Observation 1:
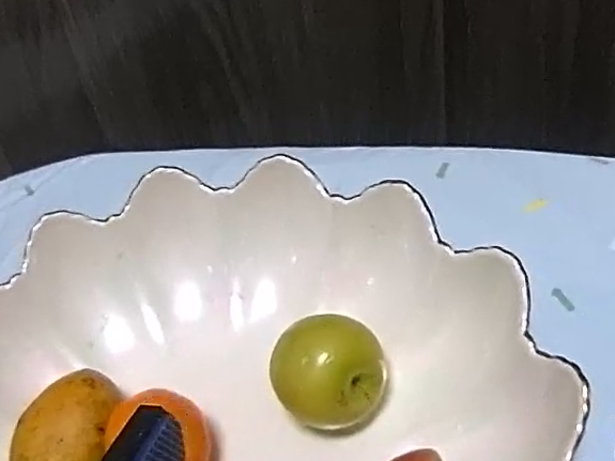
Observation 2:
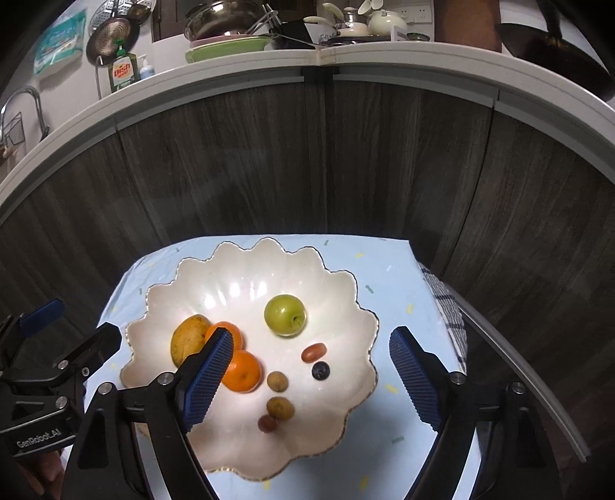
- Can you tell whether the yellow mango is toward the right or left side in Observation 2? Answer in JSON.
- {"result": "left"}
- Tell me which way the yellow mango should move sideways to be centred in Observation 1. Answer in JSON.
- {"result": "right"}
